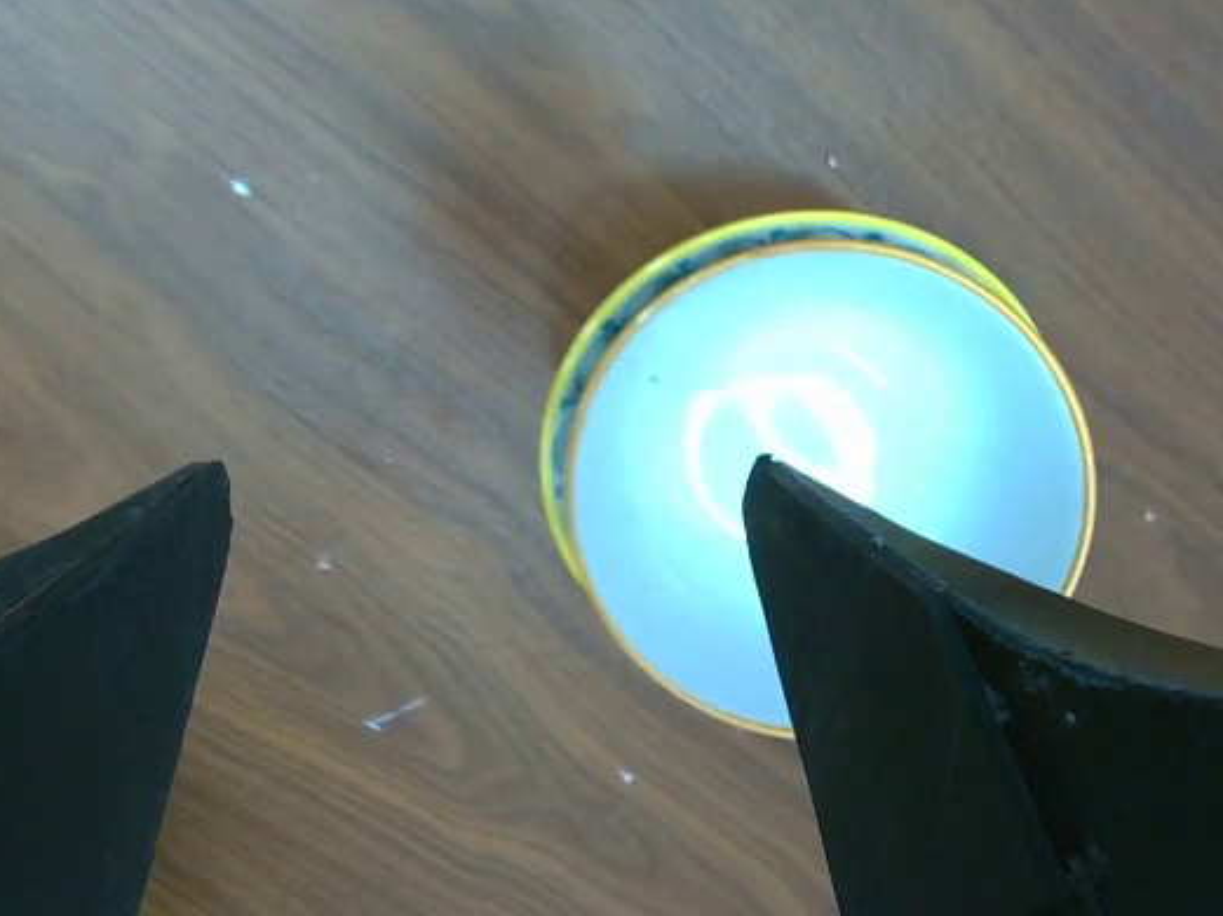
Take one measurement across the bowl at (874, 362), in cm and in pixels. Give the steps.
Actual size ≈ 11.1 cm
Edges: (575, 571), (1037, 336)
Size in pixels = √((1037 - 575)² + (571 - 336)²) = 518 px
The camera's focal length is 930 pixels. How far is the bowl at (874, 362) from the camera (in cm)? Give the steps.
Distance = focal length × actual size / size in pixels = 930 × 11.1 / 518 = 19.9 cm
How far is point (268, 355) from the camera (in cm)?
27.8
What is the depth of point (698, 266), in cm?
20.6
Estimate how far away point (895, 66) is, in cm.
24.3
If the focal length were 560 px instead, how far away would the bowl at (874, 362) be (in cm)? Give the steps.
Distance = focal length × actual size / size in pixels = 560 × 11.1 / 518 = 12.0 cm
